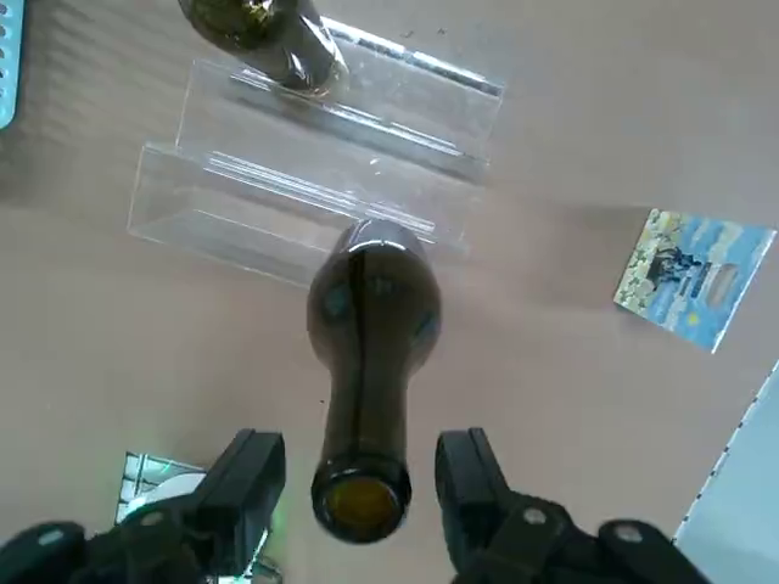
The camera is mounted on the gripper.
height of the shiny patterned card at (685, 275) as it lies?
5.8 inches
